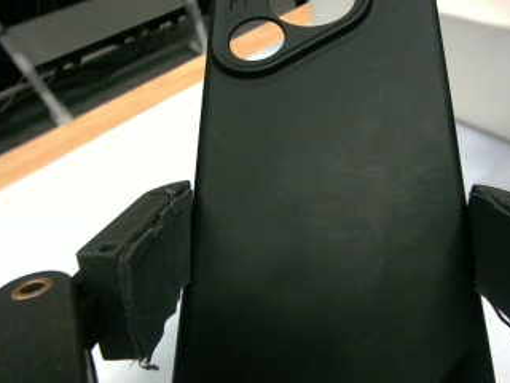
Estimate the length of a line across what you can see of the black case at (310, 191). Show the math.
True span ≈ 6.6 cm
Edges: (196, 191), (462, 191)
Span in the image = 462 - 196 = 266 px
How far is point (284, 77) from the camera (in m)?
0.10
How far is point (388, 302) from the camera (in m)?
0.08
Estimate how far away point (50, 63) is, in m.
1.41
